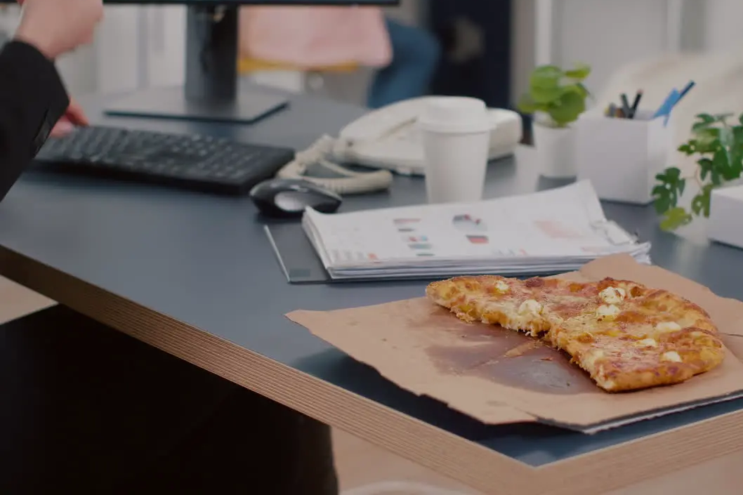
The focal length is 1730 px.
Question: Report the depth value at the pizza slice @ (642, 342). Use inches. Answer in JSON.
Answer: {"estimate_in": 68.8}

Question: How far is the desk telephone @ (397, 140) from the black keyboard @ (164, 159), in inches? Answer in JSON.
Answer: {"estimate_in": 13.1}

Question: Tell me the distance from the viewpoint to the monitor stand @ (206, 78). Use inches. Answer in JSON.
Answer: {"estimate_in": 112.5}

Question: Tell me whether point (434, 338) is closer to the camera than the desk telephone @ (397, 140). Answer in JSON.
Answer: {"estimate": true}

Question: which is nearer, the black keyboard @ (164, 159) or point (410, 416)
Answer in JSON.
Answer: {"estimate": "point (410, 416)"}

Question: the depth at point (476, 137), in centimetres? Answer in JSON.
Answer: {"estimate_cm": 219.9}

